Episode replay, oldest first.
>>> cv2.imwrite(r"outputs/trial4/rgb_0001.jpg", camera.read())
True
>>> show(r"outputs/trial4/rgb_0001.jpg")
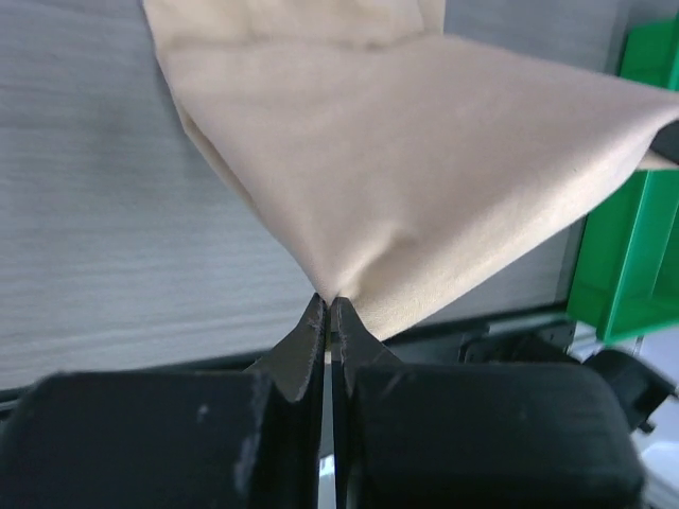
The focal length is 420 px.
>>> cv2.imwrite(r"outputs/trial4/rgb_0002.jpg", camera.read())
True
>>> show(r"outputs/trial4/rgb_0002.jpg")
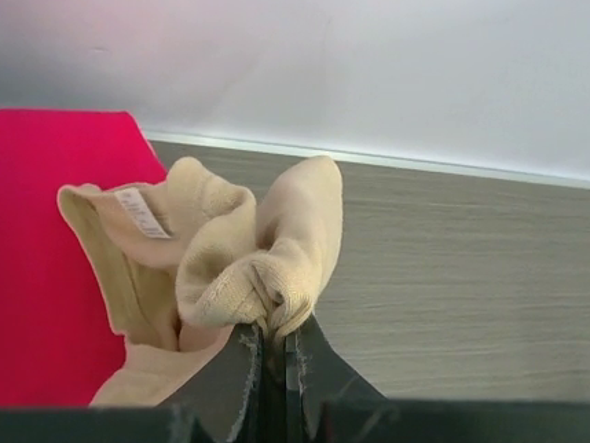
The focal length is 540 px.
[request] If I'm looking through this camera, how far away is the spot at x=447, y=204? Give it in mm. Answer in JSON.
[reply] {"result_mm": 631}
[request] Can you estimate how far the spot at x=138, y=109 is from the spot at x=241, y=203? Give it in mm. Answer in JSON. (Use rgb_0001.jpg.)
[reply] {"result_mm": 88}
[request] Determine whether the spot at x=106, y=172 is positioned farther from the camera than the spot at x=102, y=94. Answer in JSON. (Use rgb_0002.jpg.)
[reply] {"result": false}
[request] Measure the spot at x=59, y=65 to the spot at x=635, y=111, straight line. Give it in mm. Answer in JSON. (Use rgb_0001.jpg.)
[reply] {"result_mm": 301}
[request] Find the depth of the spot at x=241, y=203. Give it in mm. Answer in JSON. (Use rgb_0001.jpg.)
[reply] {"result_mm": 300}
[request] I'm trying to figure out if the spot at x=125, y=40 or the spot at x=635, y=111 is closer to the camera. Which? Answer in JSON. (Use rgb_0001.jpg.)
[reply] {"result": "spot at x=635, y=111"}
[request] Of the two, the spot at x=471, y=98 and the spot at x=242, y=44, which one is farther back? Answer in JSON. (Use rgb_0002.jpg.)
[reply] {"result": "spot at x=471, y=98"}
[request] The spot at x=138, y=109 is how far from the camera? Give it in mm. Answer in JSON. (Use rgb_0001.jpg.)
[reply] {"result_mm": 255}
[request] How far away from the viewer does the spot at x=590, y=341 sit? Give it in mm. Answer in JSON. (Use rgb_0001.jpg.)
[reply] {"result_mm": 579}
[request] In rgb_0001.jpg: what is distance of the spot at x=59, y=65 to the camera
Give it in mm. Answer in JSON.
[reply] {"result_mm": 231}
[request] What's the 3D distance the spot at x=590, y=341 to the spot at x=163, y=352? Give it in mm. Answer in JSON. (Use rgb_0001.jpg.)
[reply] {"result_mm": 556}
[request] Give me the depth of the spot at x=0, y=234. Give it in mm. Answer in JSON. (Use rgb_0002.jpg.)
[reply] {"result_mm": 324}
